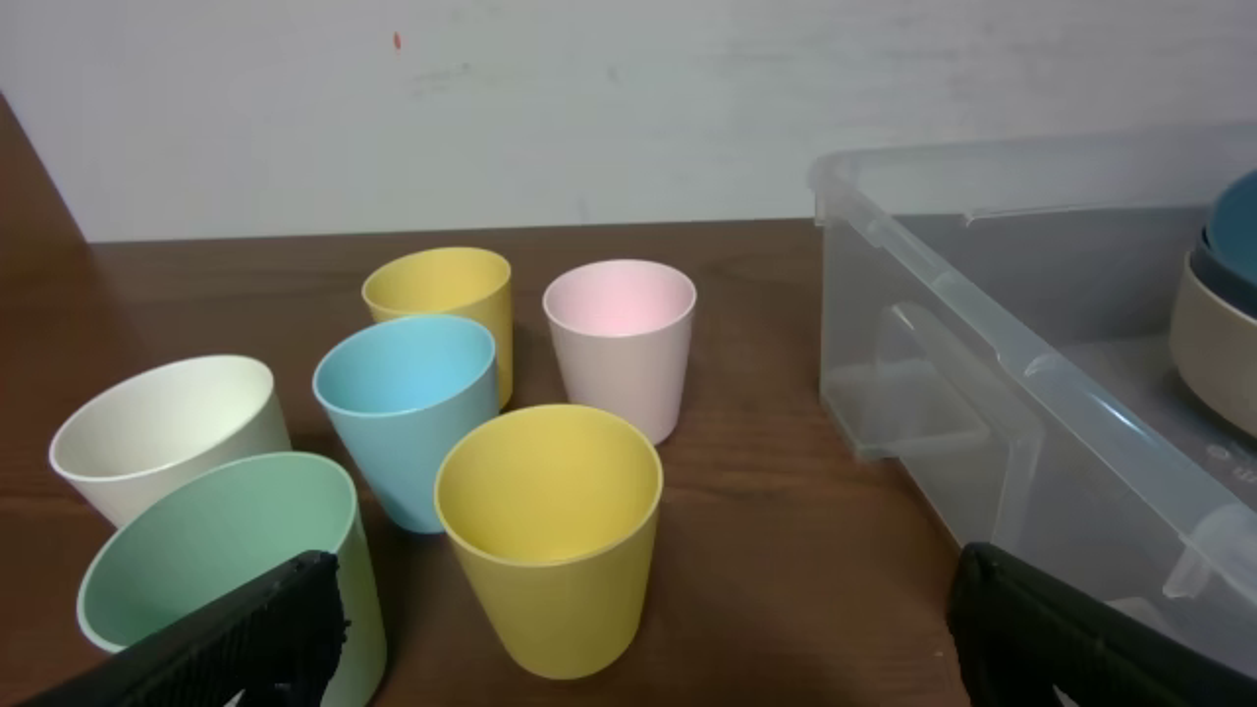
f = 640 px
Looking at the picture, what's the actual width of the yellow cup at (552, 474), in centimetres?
about 6.8 centimetres
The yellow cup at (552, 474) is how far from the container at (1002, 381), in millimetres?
about 160 millimetres
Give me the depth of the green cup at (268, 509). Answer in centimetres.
about 23.3 centimetres
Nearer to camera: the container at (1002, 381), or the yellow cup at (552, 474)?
the container
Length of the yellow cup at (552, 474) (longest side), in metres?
about 0.097 metres
